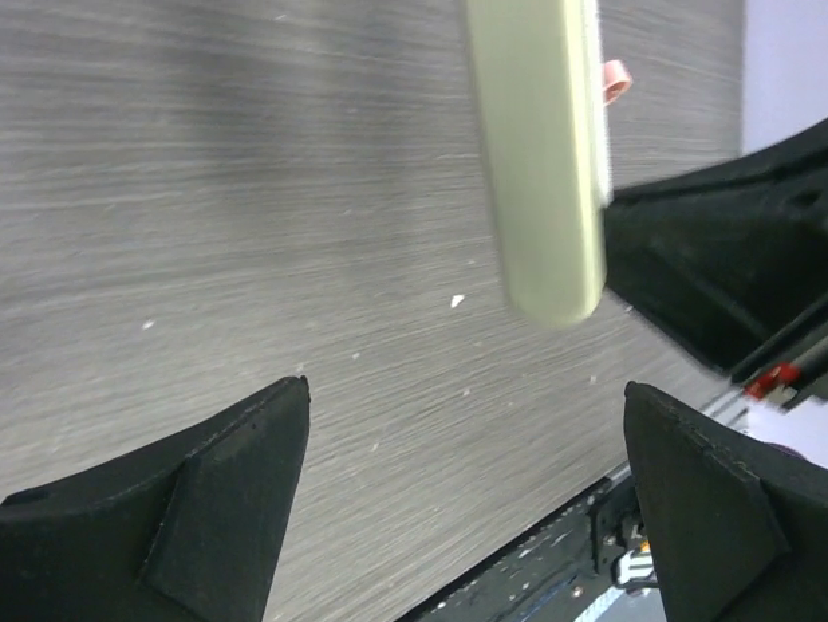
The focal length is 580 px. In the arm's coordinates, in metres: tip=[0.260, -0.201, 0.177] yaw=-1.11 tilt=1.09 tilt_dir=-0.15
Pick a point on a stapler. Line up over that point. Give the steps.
Stapler: pixel (543, 153)
Spot straight below the gripper: (200, 344)
Offset right in the image ~ 0.013 m
Offset up in the image ~ 0.060 m
Image right, in the arm's axes = (cos(yaw), sin(yaw)) = (cos(-1.11), sin(-1.11)) = (0.445, -0.896)
Image up, in the arm's axes = (-sin(yaw), cos(yaw)) = (0.896, 0.445)
Move = offset right * image right + offset up * image up = 0.013 * (0.445, -0.896) + 0.060 * (0.896, 0.445) = (0.060, 0.015) m
New position = tip + move = (0.260, -0.201) + (0.060, 0.015) = (0.320, -0.186) m
Length of the move = sqrt(0.060**2 + 0.015**2) = 0.062 m
Lined up already (within 0.02 m)? 0.062 >= 0.02, so no
